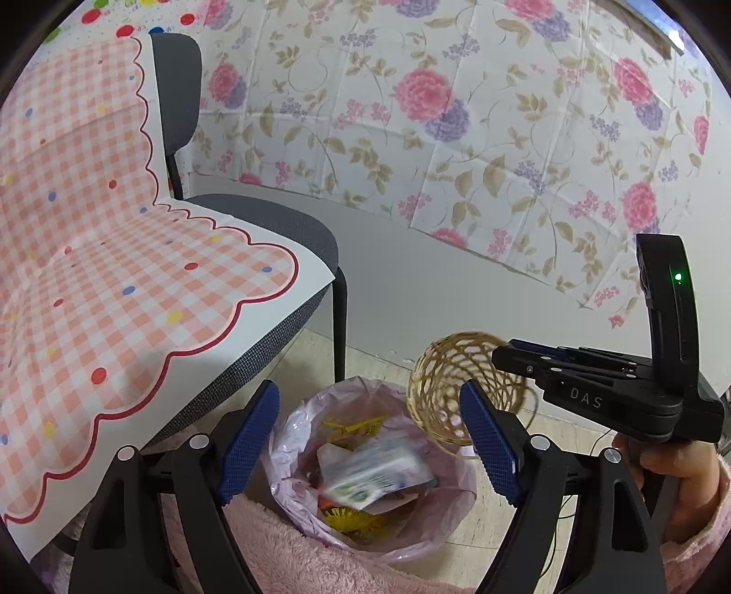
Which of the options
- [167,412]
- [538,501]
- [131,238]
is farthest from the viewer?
[131,238]

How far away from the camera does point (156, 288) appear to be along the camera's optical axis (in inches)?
8.29

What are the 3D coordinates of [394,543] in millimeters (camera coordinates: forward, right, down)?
(296, 38, 327)

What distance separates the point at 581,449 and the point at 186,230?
1172mm

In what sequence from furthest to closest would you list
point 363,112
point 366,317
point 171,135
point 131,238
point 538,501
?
1. point 366,317
2. point 363,112
3. point 171,135
4. point 131,238
5. point 538,501

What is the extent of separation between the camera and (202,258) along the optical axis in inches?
10.00

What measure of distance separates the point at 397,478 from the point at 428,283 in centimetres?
41.0

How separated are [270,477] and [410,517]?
0.736 ft

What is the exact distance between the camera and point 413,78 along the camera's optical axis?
37.8cm

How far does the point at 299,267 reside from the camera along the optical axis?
0.270 m

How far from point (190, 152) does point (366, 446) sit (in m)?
0.856

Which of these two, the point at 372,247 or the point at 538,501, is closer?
the point at 538,501

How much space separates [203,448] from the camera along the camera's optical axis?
66 mm

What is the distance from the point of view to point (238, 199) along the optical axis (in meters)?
0.378

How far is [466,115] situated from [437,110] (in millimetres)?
53

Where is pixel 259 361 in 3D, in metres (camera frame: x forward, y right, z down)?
(0.213, -0.087, 0.040)

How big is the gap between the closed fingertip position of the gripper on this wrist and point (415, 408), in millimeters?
88

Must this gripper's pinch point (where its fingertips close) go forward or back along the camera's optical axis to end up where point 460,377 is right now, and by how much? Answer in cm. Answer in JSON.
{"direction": "forward", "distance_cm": 8.3}

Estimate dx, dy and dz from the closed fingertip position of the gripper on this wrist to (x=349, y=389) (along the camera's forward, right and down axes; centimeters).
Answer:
(26.4, -2.6, 7.6)

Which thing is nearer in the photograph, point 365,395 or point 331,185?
point 365,395

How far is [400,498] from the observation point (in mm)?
397

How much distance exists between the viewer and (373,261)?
25.01 inches

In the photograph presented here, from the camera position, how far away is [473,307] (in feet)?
2.029

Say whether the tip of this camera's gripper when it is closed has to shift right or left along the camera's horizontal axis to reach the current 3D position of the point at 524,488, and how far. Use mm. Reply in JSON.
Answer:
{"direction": "right", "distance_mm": 42}

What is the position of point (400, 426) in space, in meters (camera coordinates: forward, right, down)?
(0.432, 0.054, 0.187)

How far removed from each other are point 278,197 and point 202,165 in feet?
0.921

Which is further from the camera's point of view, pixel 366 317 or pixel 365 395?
pixel 366 317
